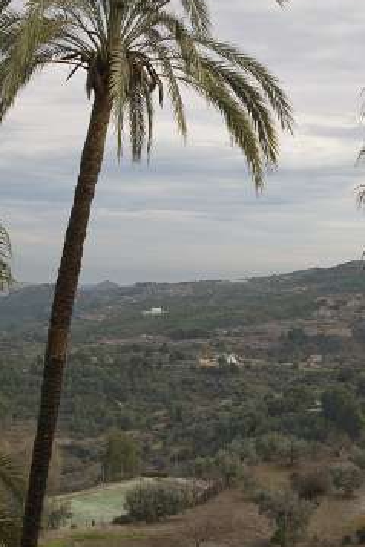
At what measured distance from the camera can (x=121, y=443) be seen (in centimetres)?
4453

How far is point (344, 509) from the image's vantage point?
31.7 metres

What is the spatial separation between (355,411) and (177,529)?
2395 centimetres

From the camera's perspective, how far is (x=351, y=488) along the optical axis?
34470mm

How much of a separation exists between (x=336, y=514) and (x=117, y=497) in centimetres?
1178

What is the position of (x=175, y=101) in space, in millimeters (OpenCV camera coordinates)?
(-79, -2034, 8811)

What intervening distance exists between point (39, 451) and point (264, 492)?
26.1 metres

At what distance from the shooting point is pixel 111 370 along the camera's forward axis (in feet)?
258

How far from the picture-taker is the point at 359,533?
25415mm

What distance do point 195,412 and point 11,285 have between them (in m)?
55.3

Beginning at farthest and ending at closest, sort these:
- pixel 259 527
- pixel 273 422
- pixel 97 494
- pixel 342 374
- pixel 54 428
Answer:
pixel 342 374
pixel 273 422
pixel 97 494
pixel 259 527
pixel 54 428

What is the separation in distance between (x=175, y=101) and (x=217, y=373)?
2765 inches

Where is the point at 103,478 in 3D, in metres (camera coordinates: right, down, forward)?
(-4.72, 12.35, 45.33)

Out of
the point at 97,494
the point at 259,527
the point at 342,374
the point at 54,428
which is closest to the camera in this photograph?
the point at 54,428

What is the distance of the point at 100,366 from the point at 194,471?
38661 millimetres

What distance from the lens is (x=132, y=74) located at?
8.18 m

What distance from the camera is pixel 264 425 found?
50.8m

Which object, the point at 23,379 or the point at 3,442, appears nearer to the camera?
the point at 3,442

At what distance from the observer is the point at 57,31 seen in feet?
25.2

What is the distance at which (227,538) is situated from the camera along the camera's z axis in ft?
88.5

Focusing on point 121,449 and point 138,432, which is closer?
point 121,449

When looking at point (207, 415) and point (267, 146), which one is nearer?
point (267, 146)

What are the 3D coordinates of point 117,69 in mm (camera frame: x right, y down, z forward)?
(-627, -1973, 7231)
